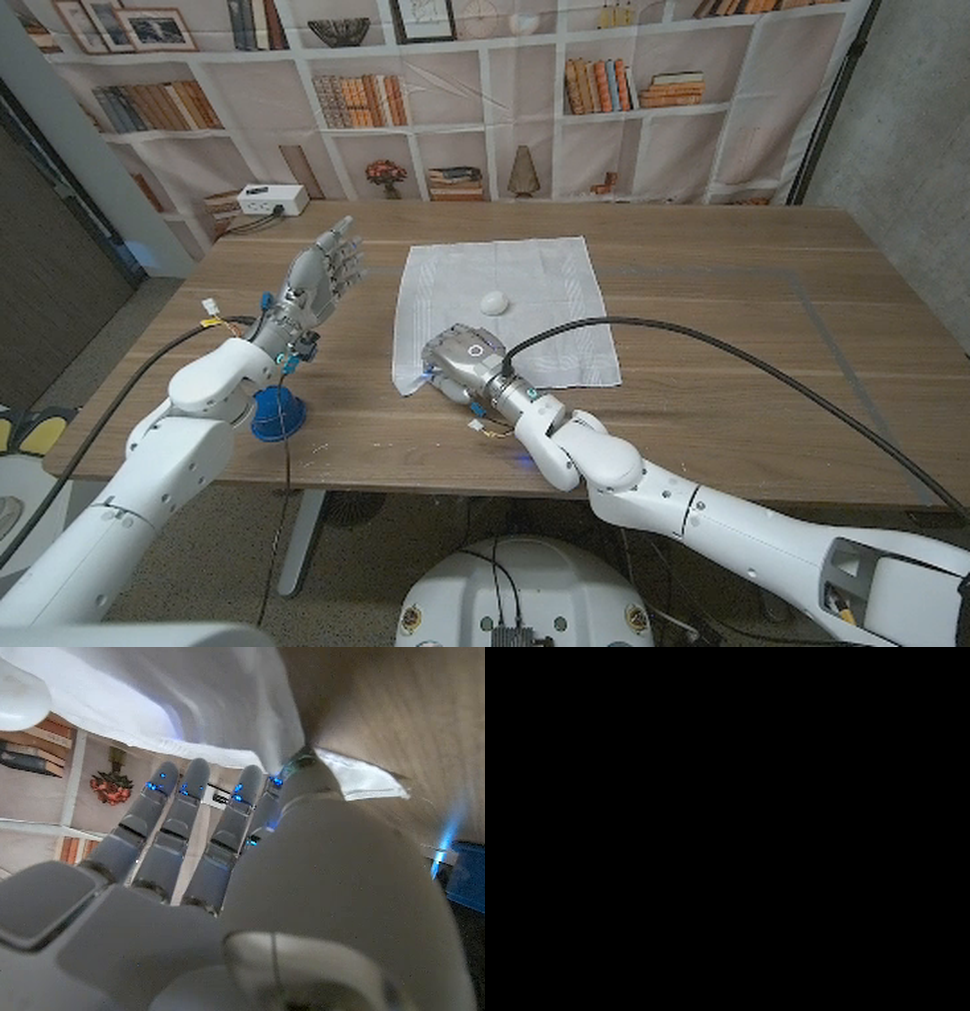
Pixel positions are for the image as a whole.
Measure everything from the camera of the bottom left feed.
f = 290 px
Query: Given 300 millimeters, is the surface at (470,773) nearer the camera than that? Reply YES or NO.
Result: YES
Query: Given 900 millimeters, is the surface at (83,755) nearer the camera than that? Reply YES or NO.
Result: YES
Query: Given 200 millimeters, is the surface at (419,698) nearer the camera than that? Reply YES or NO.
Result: YES
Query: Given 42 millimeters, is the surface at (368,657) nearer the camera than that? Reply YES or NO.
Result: NO
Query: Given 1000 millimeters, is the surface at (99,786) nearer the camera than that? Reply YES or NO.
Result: YES
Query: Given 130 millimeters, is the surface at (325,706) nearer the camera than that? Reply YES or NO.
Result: YES
